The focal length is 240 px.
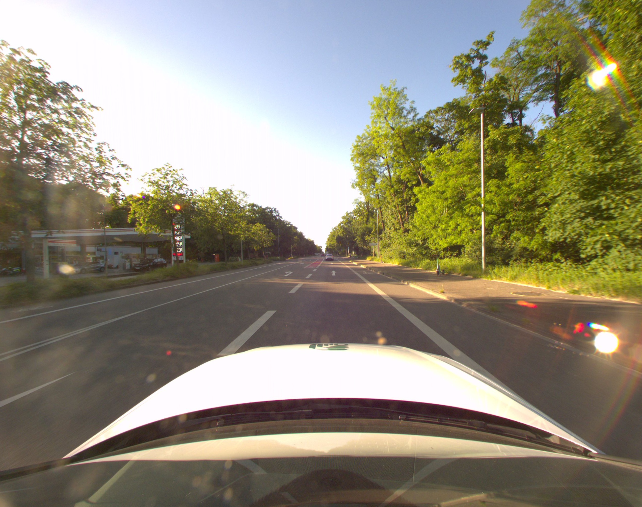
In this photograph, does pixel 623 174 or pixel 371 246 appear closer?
pixel 623 174

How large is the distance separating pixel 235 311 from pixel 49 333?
3.67m

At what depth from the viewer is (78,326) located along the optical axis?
5.53 meters

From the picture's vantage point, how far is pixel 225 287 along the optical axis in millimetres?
11658

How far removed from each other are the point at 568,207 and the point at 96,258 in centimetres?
4914

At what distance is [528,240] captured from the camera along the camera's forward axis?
11.6 metres

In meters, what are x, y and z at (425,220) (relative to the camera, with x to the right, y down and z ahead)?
(7.26, -2.29, 17.48)

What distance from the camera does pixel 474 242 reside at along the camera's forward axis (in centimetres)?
1364

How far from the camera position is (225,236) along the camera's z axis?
32362 mm

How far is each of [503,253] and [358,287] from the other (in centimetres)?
799

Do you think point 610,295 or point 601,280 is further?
point 601,280

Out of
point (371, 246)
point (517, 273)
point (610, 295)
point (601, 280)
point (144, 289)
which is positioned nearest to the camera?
point (610, 295)

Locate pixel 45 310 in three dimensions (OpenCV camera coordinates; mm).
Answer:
(-9172, 1890, 7865)

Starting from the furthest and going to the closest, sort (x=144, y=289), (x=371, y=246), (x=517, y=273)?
(x=371, y=246), (x=144, y=289), (x=517, y=273)

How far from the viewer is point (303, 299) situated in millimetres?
8156

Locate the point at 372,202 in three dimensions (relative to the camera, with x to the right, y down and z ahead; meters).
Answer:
(8.79, -9.06, 44.87)

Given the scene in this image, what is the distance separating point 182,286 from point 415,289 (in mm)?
11724

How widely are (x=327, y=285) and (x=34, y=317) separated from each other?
9.70 meters

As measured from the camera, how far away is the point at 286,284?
12270mm

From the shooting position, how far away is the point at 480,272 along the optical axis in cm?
1213

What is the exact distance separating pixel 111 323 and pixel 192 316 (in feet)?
5.66

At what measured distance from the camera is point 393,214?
125 ft
